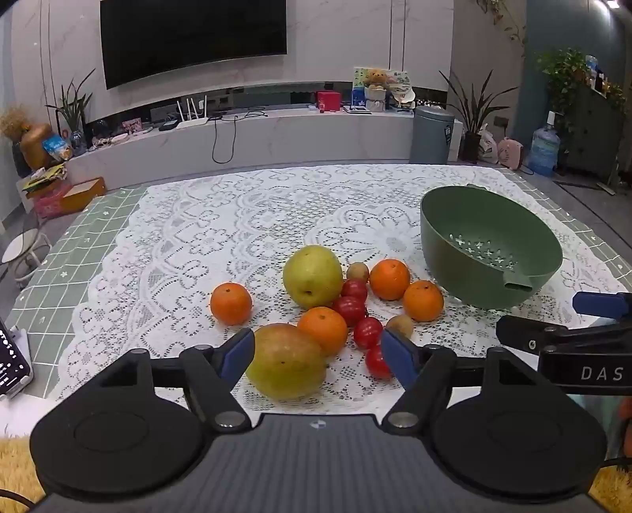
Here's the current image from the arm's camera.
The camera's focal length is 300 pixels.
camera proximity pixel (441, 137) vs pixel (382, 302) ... Pixel (382, 302).
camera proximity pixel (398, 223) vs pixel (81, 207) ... Pixel (398, 223).
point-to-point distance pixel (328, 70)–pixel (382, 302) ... 1.8 meters.
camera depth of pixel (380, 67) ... 1.6 meters.
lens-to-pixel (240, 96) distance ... 1.7 meters.
